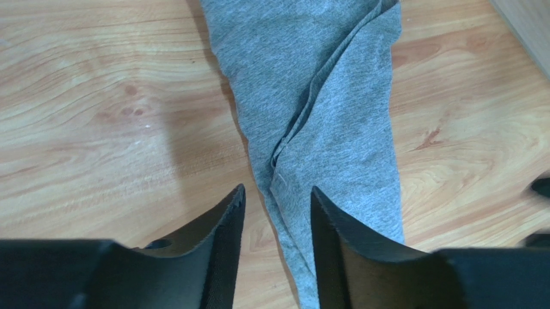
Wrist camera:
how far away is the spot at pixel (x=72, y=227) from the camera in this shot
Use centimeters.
14.5
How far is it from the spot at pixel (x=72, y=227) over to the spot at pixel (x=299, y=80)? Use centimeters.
14.3
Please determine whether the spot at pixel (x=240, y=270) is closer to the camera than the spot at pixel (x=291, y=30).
no
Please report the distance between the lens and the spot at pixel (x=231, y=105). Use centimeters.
15.6
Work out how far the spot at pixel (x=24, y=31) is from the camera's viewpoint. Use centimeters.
12.4
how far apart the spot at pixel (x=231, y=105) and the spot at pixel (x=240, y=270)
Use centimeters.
10.4
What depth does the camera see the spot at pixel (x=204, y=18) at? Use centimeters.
14.3
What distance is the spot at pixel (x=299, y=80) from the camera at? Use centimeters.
15.0
